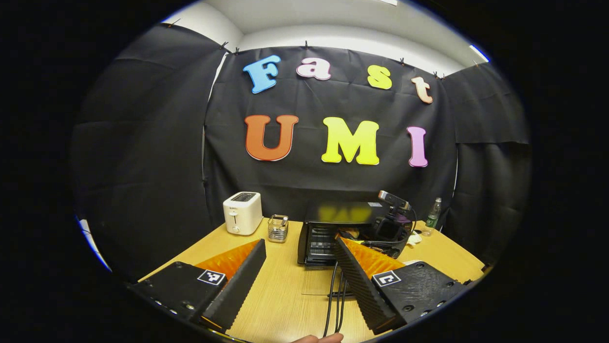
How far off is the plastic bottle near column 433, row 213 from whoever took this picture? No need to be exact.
The plastic bottle near column 433, row 213 sits about 47cm away.

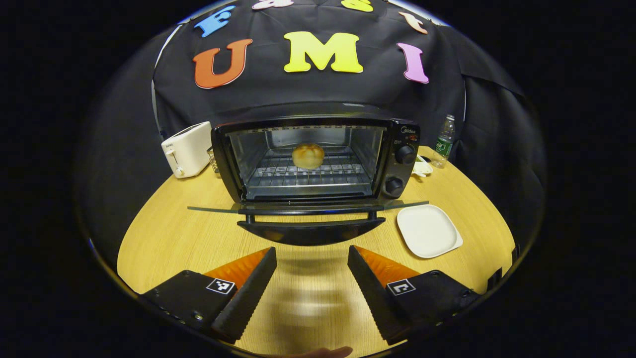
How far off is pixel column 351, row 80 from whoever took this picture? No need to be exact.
Pixel column 351, row 80 sits about 49cm away.

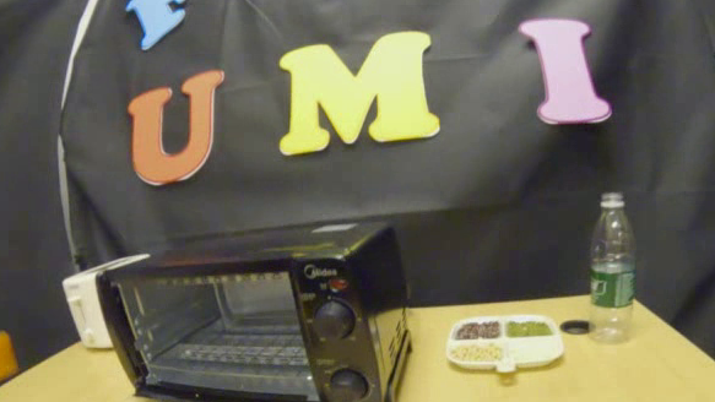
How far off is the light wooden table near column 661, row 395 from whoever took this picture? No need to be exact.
The light wooden table near column 661, row 395 sits about 27cm away.

